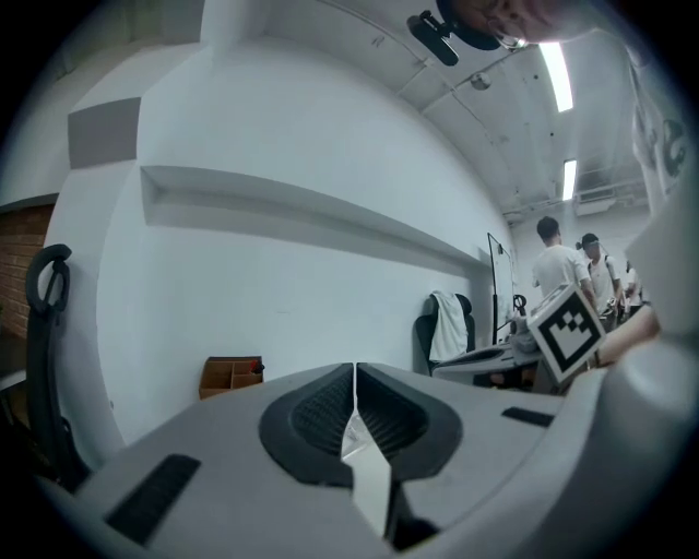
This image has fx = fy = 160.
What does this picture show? A wide fisheye view from a gripper with dark jaws over a grey surface, in a white-walled room with several people to the right.
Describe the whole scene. The view is a fisheye shot of a room with white walls and bright ceiling lights, with dark gripper jaws in the foreground. A brown compartmented box sits near the wall, and a chair with a white cloth stands farther back. People in white shirts are on the right, near a black-and-white square marker.
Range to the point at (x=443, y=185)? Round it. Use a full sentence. The range from the camera to the point at (x=443, y=185) is 47 in.
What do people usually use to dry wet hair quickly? A hair dryer
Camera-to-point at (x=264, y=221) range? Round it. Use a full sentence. From where the picture was taken, the point at (x=264, y=221) is about 24 in away.
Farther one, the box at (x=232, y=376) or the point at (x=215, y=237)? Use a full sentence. Checking the box at (x=232, y=376) against the point at (x=215, y=237), the farther from the camera turns out to be the point at (x=215, y=237).
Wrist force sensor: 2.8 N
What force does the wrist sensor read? 2.8 N
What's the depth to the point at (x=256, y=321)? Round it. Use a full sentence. The point at (x=256, y=321) has a depth from the camera of 22 in.
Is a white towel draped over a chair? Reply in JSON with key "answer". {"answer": "yes"}
